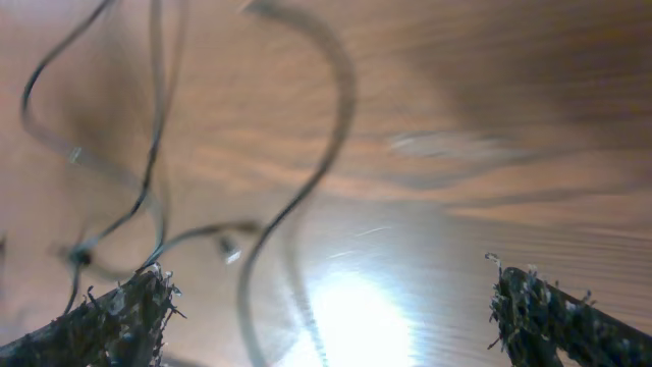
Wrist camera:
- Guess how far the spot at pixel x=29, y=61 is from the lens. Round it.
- Around 44 cm.
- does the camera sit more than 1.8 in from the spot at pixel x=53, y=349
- Yes.
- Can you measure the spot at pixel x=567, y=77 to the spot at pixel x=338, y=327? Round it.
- Around 23 cm.
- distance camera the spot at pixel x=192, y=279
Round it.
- Around 31 cm.
